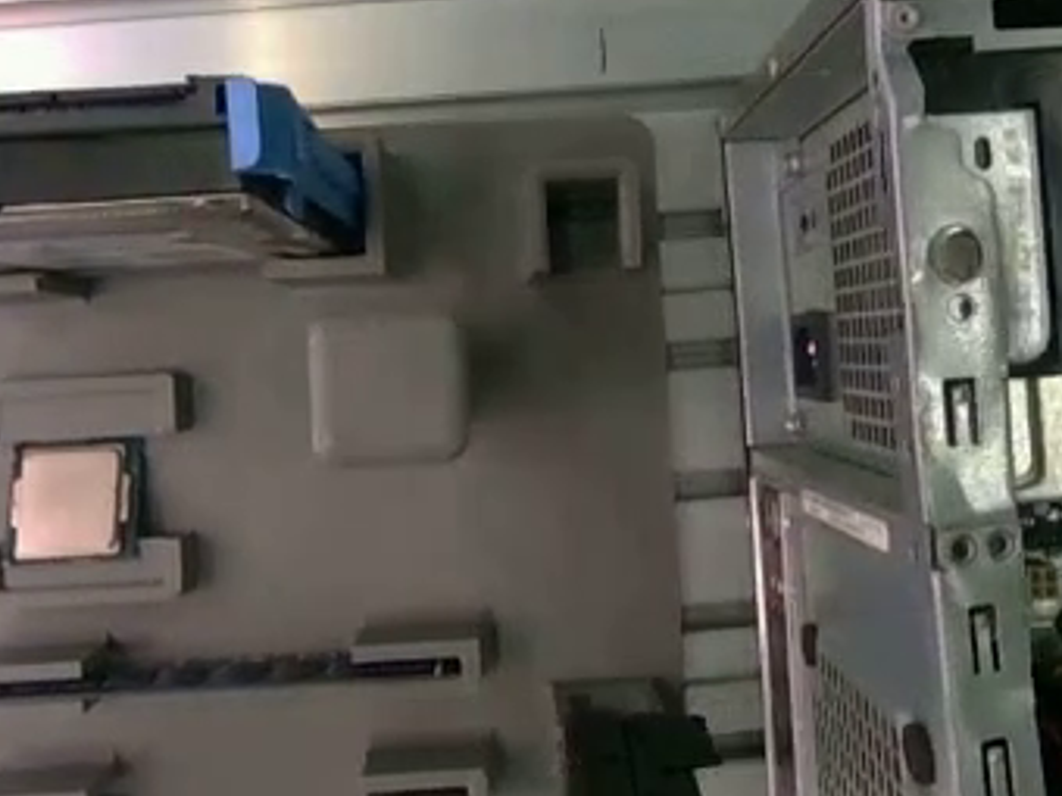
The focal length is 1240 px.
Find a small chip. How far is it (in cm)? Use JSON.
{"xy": [73, 488], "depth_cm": 35.6}
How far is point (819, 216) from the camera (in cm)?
32.5
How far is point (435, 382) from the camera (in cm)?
23.1
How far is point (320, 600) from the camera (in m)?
0.365
